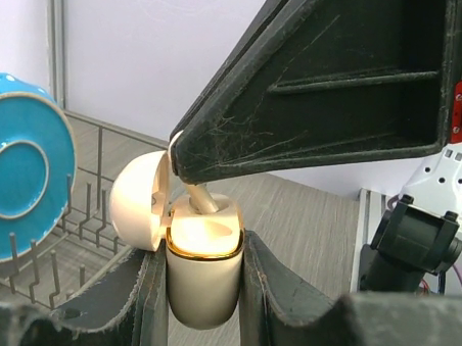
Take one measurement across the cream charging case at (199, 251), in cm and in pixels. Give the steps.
True size ≈ 5.1 cm
Opposite edges: (134, 159), (236, 303)
Size in the image = √((236 − 134)² + (303 − 159)²) = 176 px
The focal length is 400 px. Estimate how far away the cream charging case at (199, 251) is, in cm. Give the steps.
Distance = focal length × true size / size in the image = 400 × 5.1 / 176 = 11.6 cm
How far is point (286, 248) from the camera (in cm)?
59.5
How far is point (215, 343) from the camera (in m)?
0.428
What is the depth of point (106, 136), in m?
0.831
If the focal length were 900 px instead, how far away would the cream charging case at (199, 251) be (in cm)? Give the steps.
Distance = focal length × true size / size in the image = 900 × 5.1 / 176 = 26.1 cm
